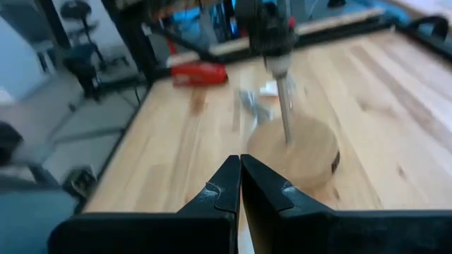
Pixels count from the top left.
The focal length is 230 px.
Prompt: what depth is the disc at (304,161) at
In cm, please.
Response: 33.1 centimeters.

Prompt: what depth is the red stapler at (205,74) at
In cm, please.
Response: 63.4 centimeters.

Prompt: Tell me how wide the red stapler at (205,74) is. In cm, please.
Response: 6.3 centimeters.

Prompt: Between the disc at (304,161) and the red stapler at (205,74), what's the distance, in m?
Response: 0.395 meters.

